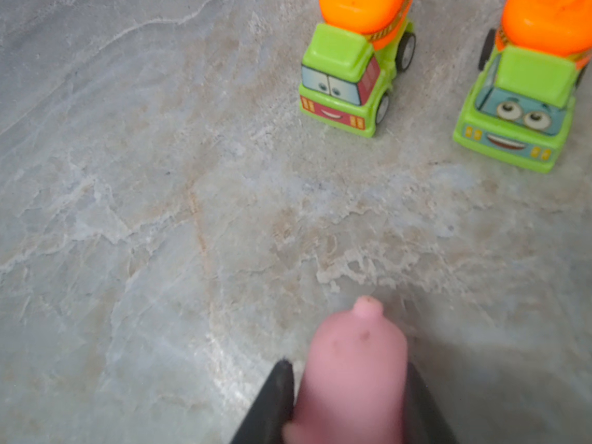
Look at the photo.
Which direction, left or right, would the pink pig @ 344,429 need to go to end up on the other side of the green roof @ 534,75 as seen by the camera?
Right
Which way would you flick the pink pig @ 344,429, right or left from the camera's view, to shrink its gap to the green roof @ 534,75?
Right
